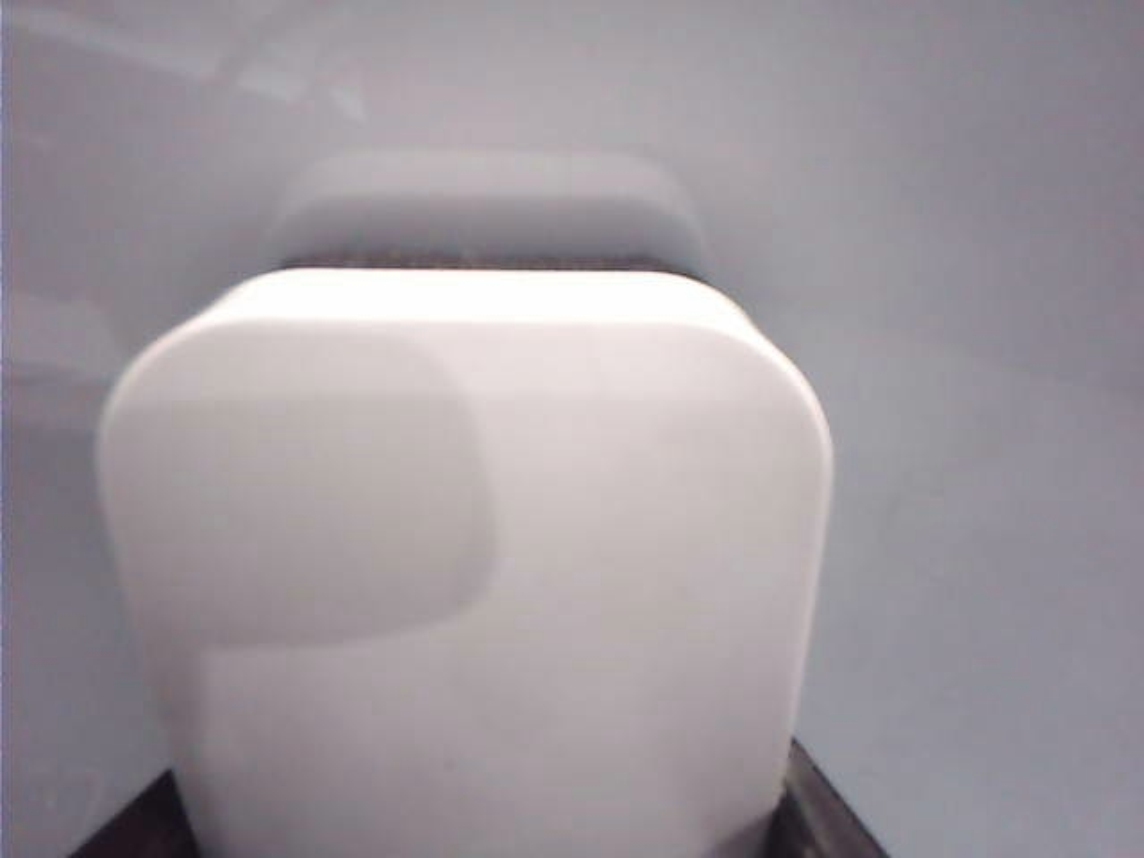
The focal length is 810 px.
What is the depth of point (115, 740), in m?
0.116
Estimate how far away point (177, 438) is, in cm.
6.3
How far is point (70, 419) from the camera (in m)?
0.093
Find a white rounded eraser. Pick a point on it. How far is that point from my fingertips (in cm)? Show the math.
Where the fingertips would meet: at (506, 743), depth ≈ 9.6 cm
White rounded eraser: at (472, 571), depth ≈ 6.9 cm
Forward = object depth - fingertip depth = 6.9 - 9.6 = -2.7 cm
Right of the fingertips ≈ 0.0 cm
Down from the fingertips ≈ -2.5 cm
Distance = √(forward² + right² + down²) = √((-2.7)² + 0.0² + (-2.5)²) = 3.7 cm
